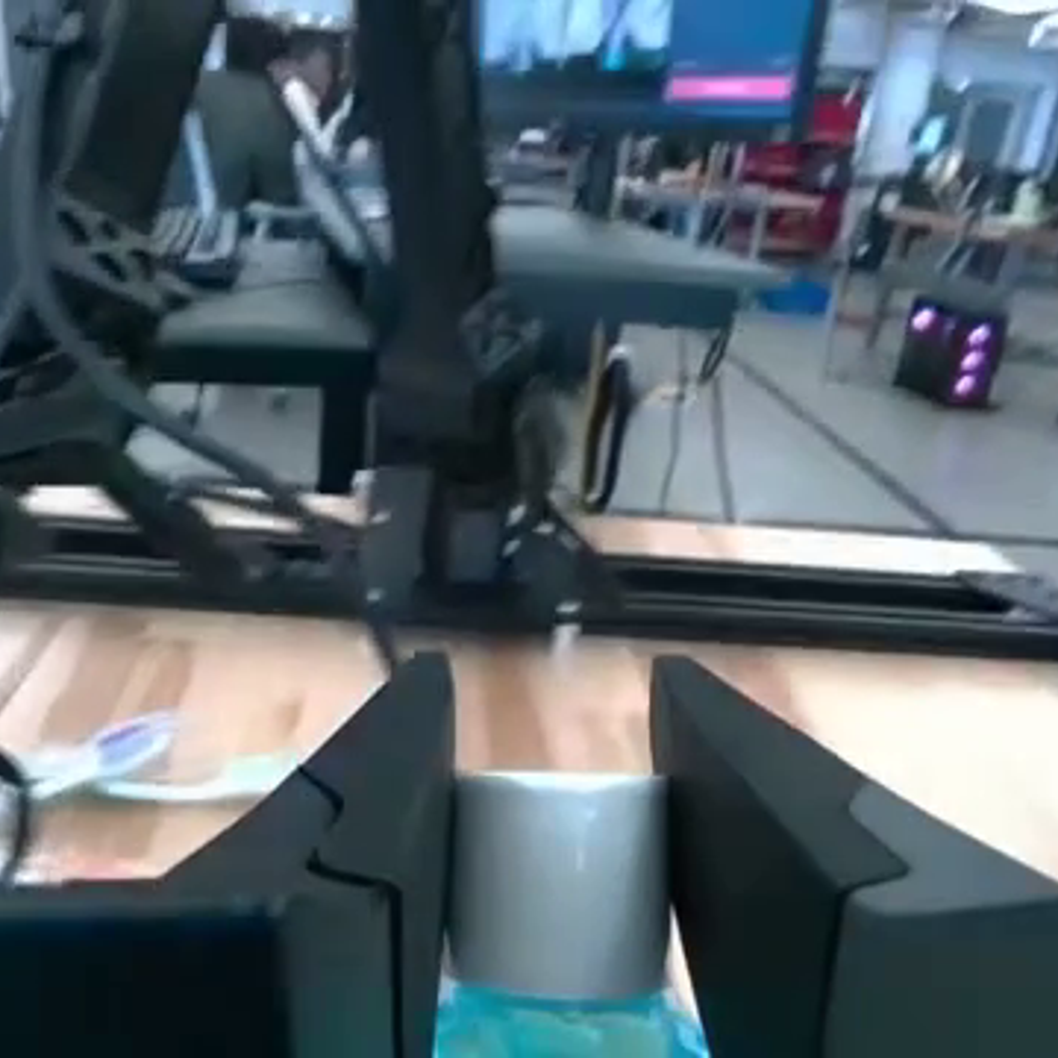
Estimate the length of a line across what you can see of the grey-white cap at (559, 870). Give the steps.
Real span ≈ 1.9 cm
Endpoints: (559, 774), (559, 997)
Span in pixels = 997 - 774 = 223 px
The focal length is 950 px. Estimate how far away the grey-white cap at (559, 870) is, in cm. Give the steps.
Distance from the camera = focal length * real span / span in pixels = 950 * 1.9 / 223 = 8.1 cm
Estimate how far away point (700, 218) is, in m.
5.63
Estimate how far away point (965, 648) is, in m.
0.56
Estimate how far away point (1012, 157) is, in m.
4.75
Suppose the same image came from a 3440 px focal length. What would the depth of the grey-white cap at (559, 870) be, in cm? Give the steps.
Distance from the camera = focal length * real span / span in pixels = 3440 * 1.9 / 223 = 29.3 cm
